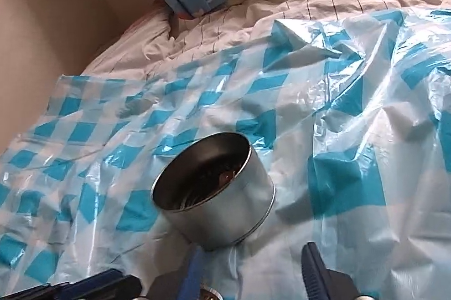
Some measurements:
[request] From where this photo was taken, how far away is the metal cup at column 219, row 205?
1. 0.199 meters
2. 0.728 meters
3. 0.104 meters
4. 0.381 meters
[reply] 1
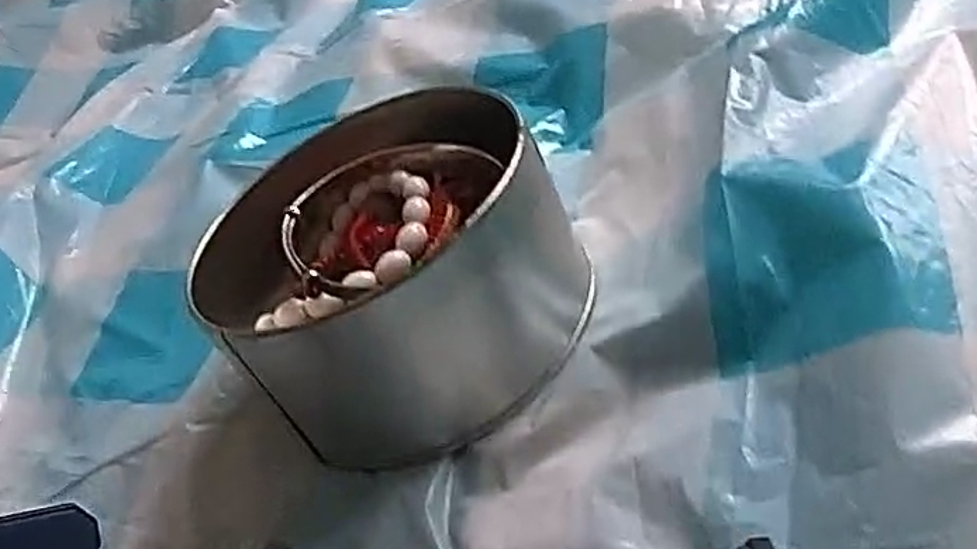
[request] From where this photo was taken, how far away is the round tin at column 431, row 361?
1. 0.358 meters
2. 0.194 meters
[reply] 2
